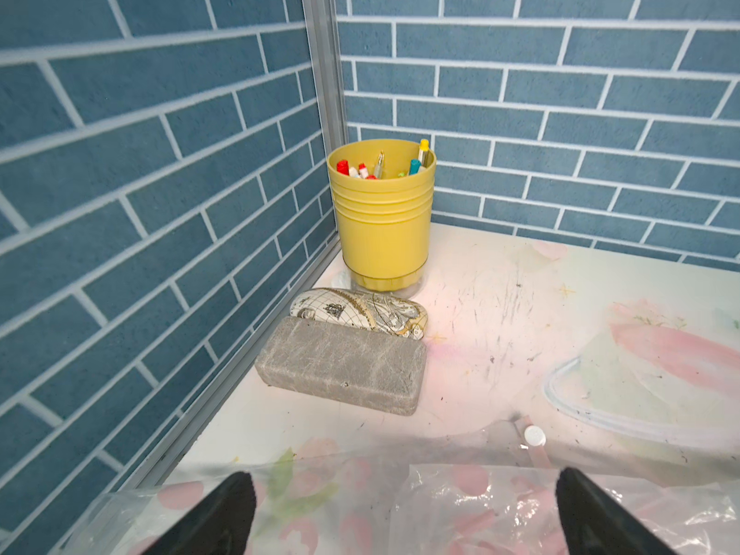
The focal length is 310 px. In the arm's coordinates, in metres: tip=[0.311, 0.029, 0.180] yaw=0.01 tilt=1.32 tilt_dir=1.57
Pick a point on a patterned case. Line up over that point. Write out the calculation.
Patterned case: pixel (359, 313)
Where the gripper would land: below the image
Error right in the image ≈ -0.044 m
Error up in the image ≈ 0.206 m
Image right, in the arm's axes = (cos(yaw), sin(yaw)) = (cos(0.01), sin(0.01)) = (1.000, 0.010)
Image up, in the arm's axes = (-sin(yaw), cos(yaw)) = (-0.010, 1.000)
Move = error right × image right + error up × image up = -0.044 × (1.000, 0.010) + 0.206 × (-0.010, 1.000) = (-0.046, 0.206) m
New position = tip + move = (0.311, 0.029) + (-0.046, 0.206) = (0.265, 0.235) m
Distance to move = √((-0.046)² + 0.206²) = 0.211 m
Already lined up (within 0.02 m)? 0.211 ≥ 0.02, so no
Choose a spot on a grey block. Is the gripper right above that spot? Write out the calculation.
Grey block: pixel (345, 371)
Where the gripper would land: below the image
Error right in the image ≈ -0.050 m
Error up in the image ≈ 0.138 m
Image right, in the arm's axes = (cos(yaw), sin(yaw)) = (cos(0.01), sin(0.01)) = (1.000, 0.010)
Image up, in the arm's axes = (-sin(yaw), cos(yaw)) = (-0.010, 1.000)
Move = error right × image right + error up × image up = -0.050 × (1.000, 0.010) + 0.138 × (-0.010, 1.000) = (-0.051, 0.138) m
New position = tip + move = (0.311, 0.029) + (-0.051, 0.138) = (0.260, 0.167) m
Distance to move = √((-0.051)² + 0.138²) = 0.147 m
Lined up (within 0.02 m)? 0.147 ≥ 0.02, so no
